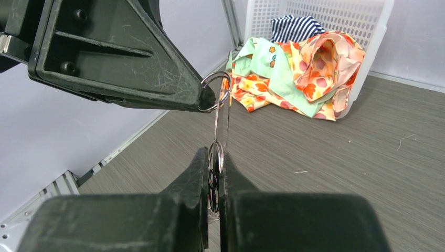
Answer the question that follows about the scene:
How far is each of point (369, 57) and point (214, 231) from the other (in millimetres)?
431

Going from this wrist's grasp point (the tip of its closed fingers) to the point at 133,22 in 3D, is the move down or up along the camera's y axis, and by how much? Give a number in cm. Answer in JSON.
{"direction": "up", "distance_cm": 7.6}

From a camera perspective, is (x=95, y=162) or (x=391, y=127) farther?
(x=95, y=162)

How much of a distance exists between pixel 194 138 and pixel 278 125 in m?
0.22

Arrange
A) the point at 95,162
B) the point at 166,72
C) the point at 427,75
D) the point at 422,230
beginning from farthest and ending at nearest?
the point at 95,162
the point at 427,75
the point at 422,230
the point at 166,72

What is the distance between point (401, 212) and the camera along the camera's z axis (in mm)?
364

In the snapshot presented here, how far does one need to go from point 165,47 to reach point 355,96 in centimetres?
44.9

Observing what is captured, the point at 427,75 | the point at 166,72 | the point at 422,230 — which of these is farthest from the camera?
the point at 427,75

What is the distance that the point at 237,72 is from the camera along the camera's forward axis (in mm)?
627

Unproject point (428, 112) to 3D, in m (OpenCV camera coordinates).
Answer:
(0.426, -0.033, 0.460)

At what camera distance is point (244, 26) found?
0.82 meters

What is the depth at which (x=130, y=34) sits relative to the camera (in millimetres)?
122

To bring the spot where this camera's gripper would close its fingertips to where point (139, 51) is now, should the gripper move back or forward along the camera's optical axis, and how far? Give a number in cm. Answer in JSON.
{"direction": "back", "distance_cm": 3.0}

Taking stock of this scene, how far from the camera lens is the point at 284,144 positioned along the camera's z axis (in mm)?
507

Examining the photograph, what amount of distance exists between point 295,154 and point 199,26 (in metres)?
0.53

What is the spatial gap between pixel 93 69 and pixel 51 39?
0.02 metres

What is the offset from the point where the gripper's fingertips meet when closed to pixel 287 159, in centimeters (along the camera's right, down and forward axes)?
(14.8, 4.7, 33.4)

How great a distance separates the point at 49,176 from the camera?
0.63 m

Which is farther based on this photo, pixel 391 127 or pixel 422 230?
pixel 391 127

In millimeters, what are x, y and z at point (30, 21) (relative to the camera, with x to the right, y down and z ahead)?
(-98, -56, 117)

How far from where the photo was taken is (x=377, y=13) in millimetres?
437

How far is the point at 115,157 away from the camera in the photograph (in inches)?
25.10

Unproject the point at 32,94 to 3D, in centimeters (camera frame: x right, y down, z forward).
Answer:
(-44.0, -8.0, 52.7)

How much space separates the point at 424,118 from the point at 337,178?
22.5 cm

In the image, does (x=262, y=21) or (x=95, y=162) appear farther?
(x=95, y=162)

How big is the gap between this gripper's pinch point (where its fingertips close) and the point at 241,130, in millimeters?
427

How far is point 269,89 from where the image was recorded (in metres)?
0.58
